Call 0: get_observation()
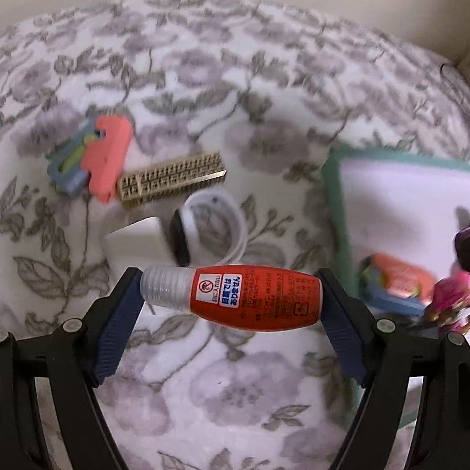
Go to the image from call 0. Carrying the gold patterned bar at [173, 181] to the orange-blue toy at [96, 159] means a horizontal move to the left in the frame.
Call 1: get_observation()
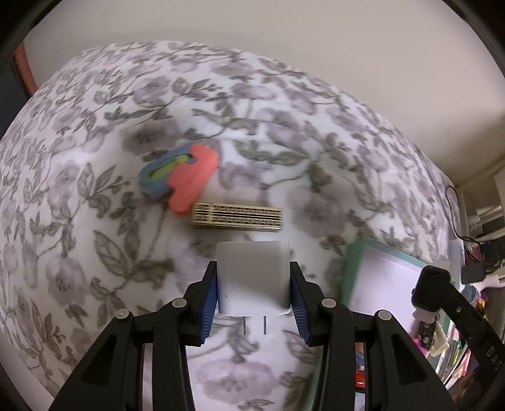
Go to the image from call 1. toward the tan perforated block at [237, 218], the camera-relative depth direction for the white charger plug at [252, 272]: farther
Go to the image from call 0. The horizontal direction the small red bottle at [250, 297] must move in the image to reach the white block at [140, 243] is left.
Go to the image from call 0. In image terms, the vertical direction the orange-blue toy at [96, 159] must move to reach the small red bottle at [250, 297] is down.
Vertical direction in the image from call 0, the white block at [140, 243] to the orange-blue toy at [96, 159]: up.
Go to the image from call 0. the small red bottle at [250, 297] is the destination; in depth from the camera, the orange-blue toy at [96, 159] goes closer
